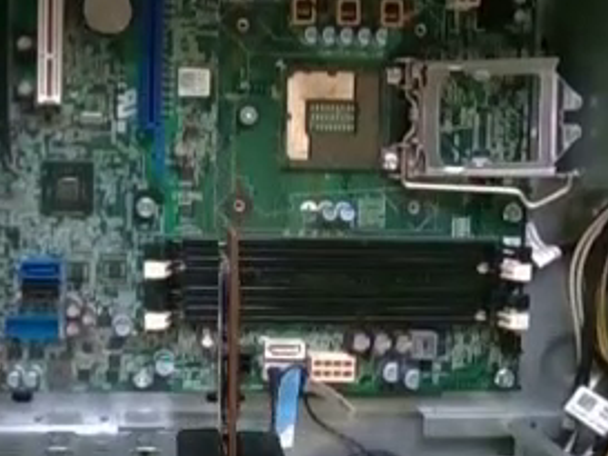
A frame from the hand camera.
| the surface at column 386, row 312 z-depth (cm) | 38.4 |
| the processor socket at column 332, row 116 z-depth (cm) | 37.6 |
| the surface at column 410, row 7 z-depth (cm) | 37.8 |
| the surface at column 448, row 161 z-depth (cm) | 38.6 |
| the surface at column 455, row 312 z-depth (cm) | 39.1 |
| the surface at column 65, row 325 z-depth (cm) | 36.2 |
